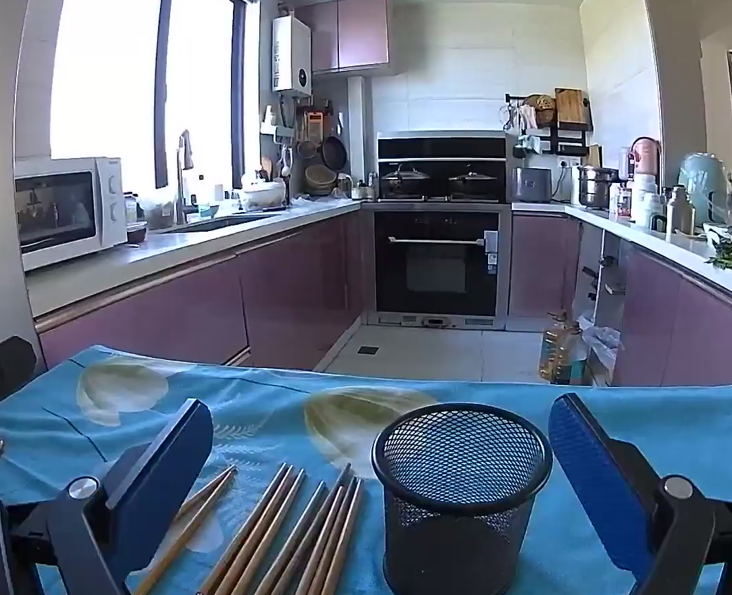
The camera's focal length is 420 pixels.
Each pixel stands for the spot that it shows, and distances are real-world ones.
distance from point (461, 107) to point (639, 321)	2.1 m.
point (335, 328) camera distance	2.3 m.
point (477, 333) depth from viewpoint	2.5 m.
